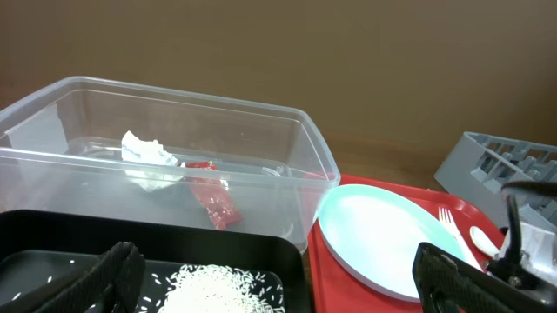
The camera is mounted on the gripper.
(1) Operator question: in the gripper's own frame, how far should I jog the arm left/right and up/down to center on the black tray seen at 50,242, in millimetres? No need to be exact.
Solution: left by 204 mm; down by 106 mm
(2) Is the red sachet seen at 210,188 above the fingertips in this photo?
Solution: yes
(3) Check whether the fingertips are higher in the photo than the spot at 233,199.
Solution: no
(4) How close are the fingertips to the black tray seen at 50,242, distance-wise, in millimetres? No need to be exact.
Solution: 259 mm
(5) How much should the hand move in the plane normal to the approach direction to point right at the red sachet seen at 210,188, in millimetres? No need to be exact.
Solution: left by 60 mm; down by 61 mm
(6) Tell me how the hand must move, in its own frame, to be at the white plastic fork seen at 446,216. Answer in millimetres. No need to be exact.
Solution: right by 257 mm; down by 201 mm; forward by 278 mm
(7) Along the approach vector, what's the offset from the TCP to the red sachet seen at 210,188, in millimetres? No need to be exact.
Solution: 140 mm
